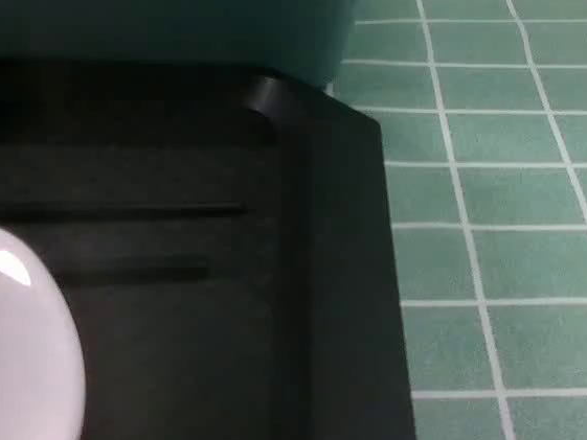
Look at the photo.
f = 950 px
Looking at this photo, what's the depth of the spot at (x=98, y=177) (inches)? 14.4 inches.
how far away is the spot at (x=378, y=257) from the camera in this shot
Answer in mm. 287 millimetres.
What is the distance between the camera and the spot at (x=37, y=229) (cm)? 34.2 centimetres.
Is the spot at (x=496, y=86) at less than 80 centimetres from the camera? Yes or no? Yes.
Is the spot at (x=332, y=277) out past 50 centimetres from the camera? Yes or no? No.
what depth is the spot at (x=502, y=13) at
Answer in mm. 459 millimetres.
